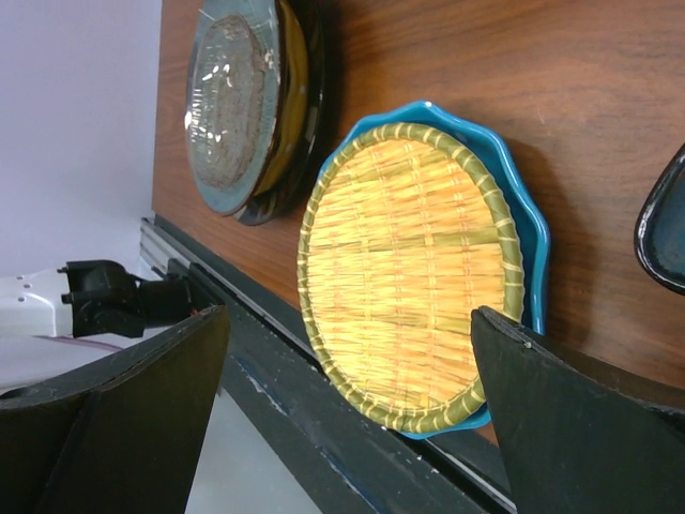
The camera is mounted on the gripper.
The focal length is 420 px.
**Is the woven plate near <410, 240> left or right of the robot hand?**
Right

**Distance the end effector must still advance to draw level with the woven plate near <410, 240>?**
89 mm

